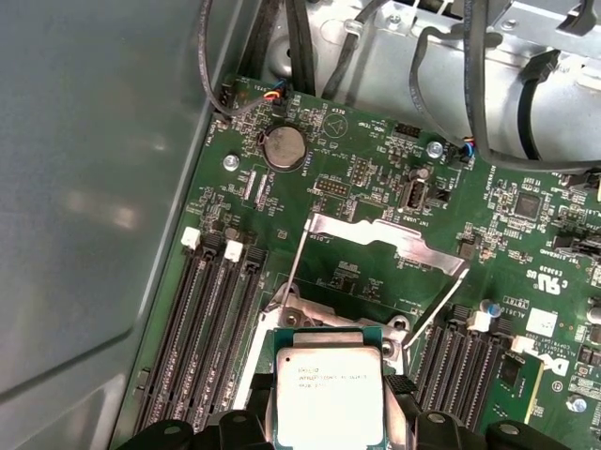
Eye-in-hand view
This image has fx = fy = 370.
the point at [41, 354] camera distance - 11.1 cm.
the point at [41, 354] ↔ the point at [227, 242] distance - 8.8 cm.
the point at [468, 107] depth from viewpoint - 13.9 cm.
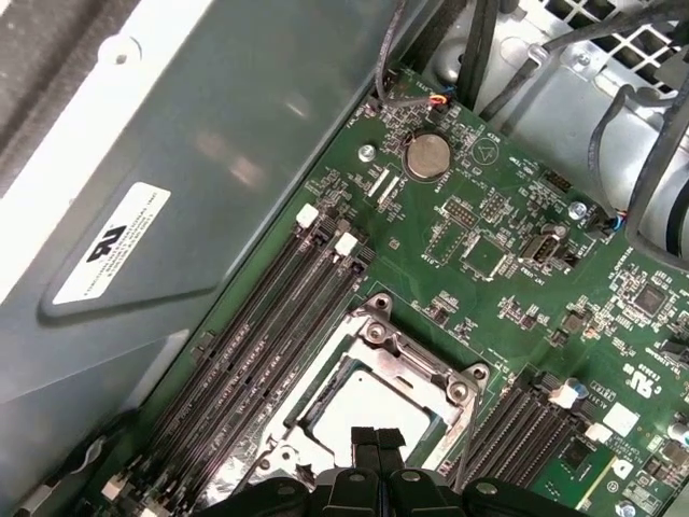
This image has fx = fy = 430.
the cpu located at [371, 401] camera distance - 19.1 cm.
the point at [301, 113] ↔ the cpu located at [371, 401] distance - 12.5 cm.
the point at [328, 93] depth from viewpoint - 15.8 cm.
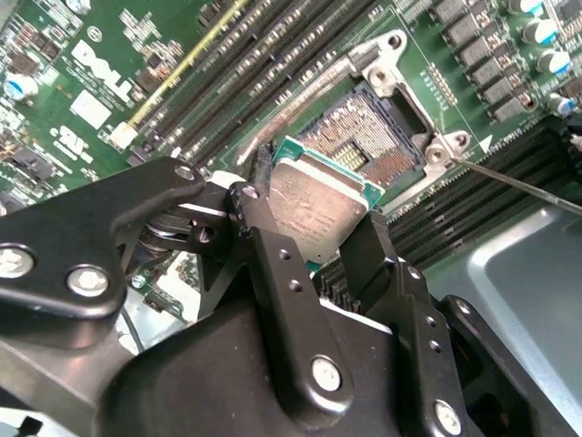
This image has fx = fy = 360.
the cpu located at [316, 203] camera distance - 14.1 cm.
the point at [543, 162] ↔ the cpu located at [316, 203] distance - 11.6 cm.
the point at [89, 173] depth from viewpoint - 17.3 cm.
